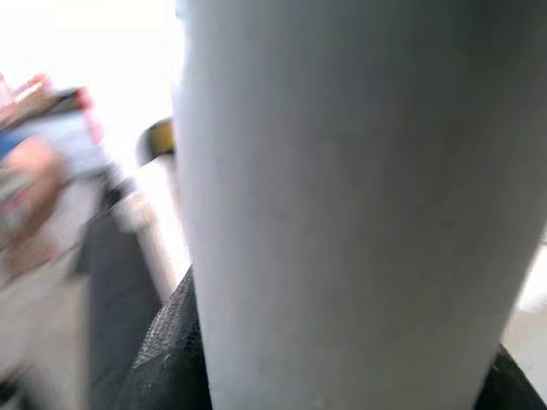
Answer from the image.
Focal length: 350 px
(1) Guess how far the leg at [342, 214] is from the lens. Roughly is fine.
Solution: 0.04 m.
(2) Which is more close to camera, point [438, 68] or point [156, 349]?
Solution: Point [438, 68].
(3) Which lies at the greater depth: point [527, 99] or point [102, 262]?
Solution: Point [102, 262].
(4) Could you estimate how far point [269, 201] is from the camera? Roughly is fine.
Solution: 0.05 m.
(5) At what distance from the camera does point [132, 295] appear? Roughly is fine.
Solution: 0.35 m.
